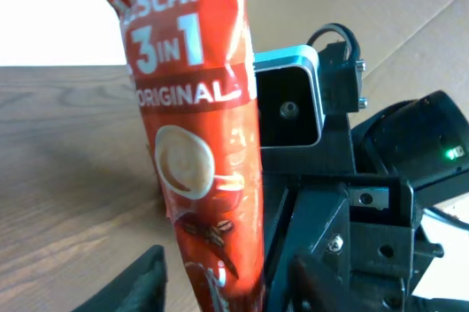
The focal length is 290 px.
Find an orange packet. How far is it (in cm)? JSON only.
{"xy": [186, 35], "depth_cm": 5.2}
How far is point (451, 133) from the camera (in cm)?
16.5
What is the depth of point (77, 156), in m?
0.48
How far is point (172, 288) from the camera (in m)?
0.44
